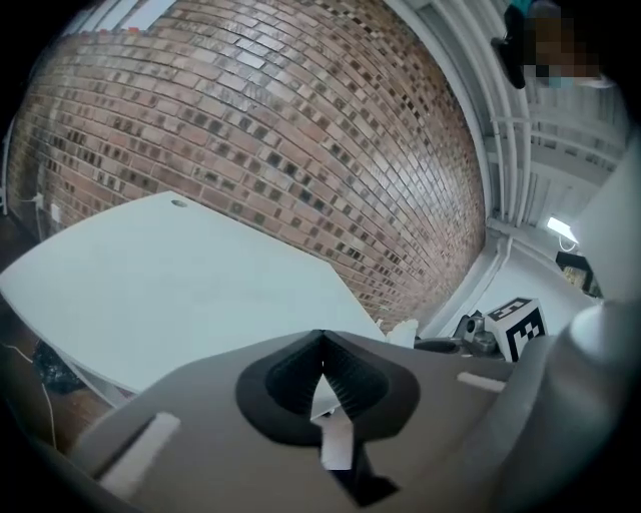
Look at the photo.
Operator: Distance from camera to the brick wall seen at [299, 130]: does it exceed 8.3 inches? Return a boolean.
Robot: True
Operator: Check which of the point at [217, 338] and the point at [403, 290] is farther from the camera.
Robot: The point at [403, 290].
Operator: I'd like to know the distance between the point at [371, 219] and the brick wall seen at [299, 130]. Report lengths in inches. No need to be exact.
Robot: Approximately 22 inches.
